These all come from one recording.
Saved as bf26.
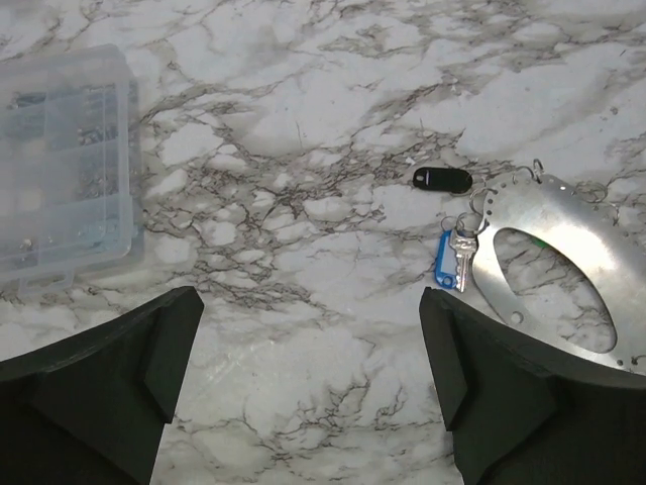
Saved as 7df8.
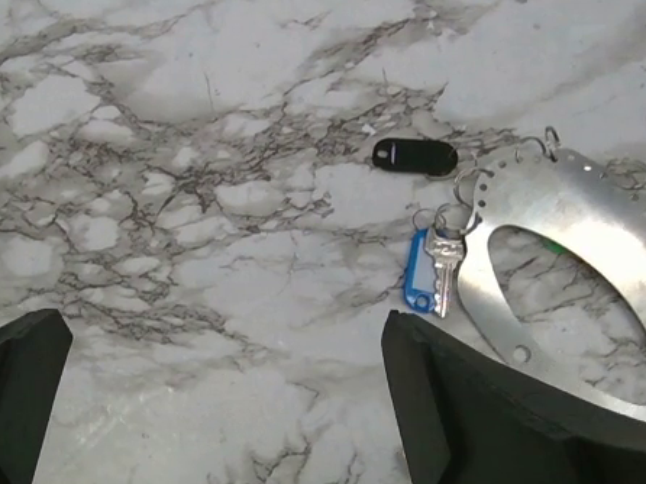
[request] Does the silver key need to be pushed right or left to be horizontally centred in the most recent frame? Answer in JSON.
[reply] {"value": "left"}
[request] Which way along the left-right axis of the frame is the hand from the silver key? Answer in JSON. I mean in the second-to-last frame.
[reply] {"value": "left"}
